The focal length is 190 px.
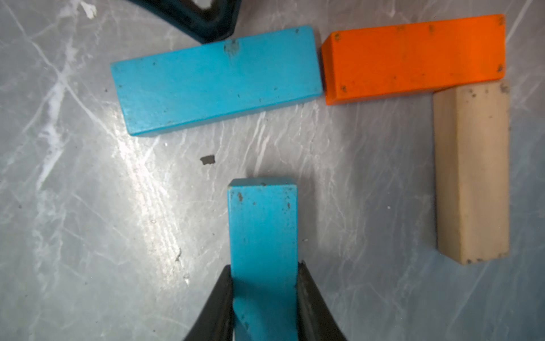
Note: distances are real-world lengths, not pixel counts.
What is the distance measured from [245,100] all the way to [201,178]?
0.04 meters

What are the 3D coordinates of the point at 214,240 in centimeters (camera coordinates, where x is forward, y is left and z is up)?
(10.6, 2.9, -3.8)

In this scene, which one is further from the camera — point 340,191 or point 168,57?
point 340,191

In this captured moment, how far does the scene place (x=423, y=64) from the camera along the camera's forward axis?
9.2 cm

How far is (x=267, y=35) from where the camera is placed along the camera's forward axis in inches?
3.34

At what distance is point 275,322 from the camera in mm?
85

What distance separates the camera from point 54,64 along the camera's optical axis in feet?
0.30

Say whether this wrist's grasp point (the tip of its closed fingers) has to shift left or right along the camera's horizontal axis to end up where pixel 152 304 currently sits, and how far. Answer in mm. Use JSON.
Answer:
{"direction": "left", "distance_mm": 64}

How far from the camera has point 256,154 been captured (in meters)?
0.10

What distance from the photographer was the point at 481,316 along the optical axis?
0.12 metres

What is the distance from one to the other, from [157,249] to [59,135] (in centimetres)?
7.2

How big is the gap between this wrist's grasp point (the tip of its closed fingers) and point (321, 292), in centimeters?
4.2

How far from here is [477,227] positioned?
4.01 inches

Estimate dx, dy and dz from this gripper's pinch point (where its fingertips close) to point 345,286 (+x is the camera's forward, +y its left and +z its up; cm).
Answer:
(2.0, -4.7, -1.6)

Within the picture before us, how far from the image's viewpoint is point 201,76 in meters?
0.08

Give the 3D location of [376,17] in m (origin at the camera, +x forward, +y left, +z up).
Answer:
(0.102, -0.059, 0.075)

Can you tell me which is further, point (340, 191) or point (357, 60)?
point (340, 191)

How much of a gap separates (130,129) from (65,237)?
0.07 metres

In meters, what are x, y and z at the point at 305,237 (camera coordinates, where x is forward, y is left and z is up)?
(0.110, -0.022, -0.038)

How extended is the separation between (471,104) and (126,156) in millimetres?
176

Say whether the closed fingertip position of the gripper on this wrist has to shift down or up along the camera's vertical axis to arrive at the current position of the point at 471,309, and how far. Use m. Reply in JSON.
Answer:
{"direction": "down", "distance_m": 0.036}

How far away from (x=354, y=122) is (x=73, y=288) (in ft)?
0.57

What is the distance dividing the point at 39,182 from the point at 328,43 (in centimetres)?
15.6

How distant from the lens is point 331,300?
4.52 inches
